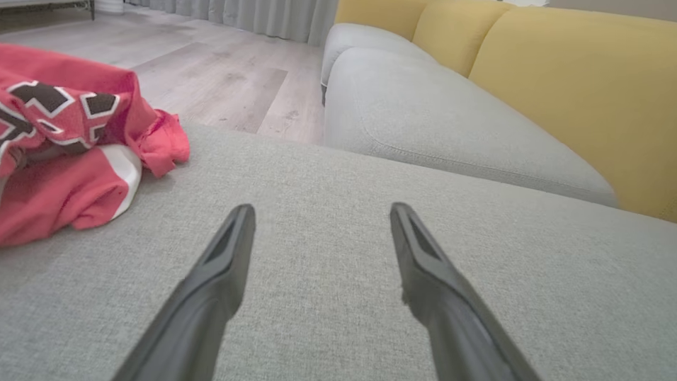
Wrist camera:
What is the distance between the camera and the spot at pixel [280, 27]?
[A] 494.7 centimeters [B] 161.2 centimeters [C] 340.4 centimeters [D] 234.2 centimeters
Answer: [C] 340.4 centimeters
How much distance separates the camera from the spot at pixel [457, 293]?
[A] 10.7 centimeters [B] 7.3 centimeters [C] 3.4 centimeters [D] 5.0 centimeters
Answer: [B] 7.3 centimeters
Estimate the camera's range to the spot at pixel [105, 5].
[A] 416.9 centimeters [B] 1100.1 centimeters [C] 256.6 centimeters [D] 677.2 centimeters
Answer: [C] 256.6 centimeters
Which one is closer up, the spot at pixel [230, 369] or the spot at pixel [303, 224]?
[A] the spot at pixel [230, 369] [B] the spot at pixel [303, 224]
Answer: [A] the spot at pixel [230, 369]
am i right that the spot at pixel [469, 170] is further from camera than the spot at pixel [542, 88]
[A] Yes [B] No
Answer: [B] No
